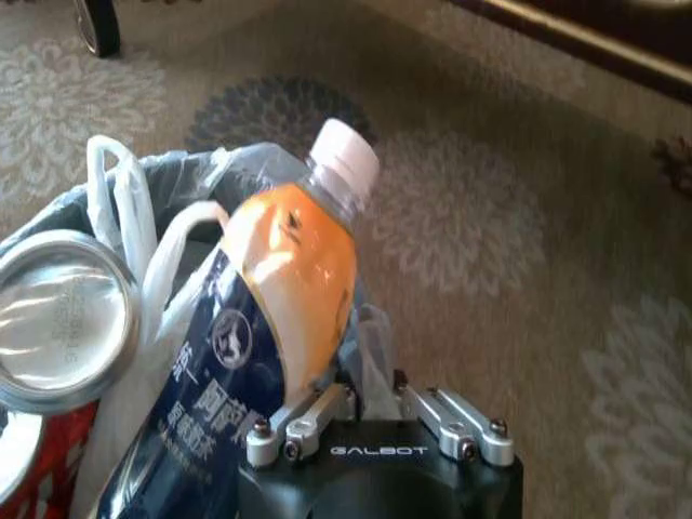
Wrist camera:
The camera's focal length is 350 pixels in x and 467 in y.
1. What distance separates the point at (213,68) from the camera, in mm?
About 782 millimetres.
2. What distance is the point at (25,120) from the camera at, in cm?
About 63.8 centimetres.
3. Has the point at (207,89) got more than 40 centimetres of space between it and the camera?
Yes.
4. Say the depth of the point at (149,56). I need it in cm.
About 78.1 centimetres.
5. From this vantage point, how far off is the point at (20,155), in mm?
About 593 millimetres.
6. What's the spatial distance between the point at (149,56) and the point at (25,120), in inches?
About 10.0 inches.
